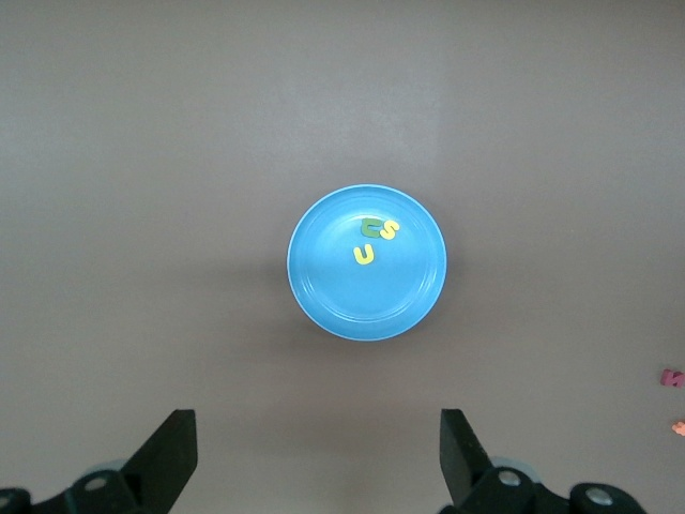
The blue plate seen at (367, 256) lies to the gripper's right.
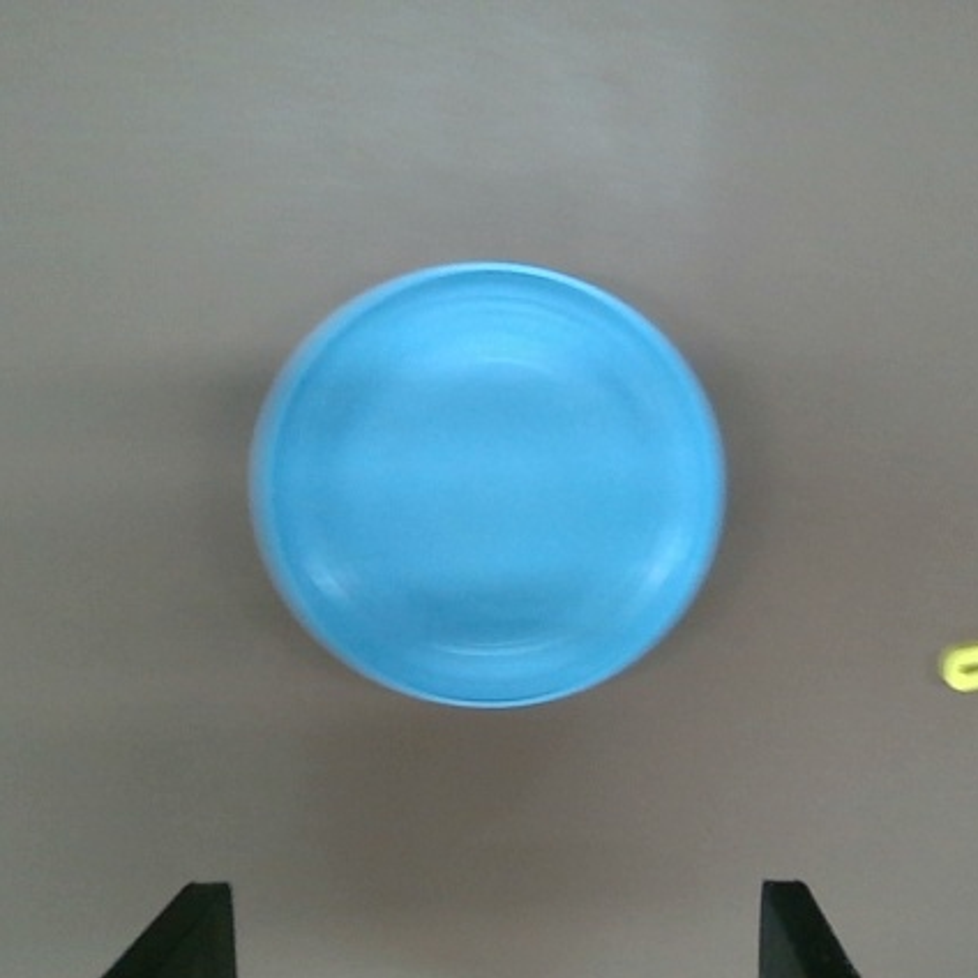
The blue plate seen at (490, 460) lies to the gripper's left.
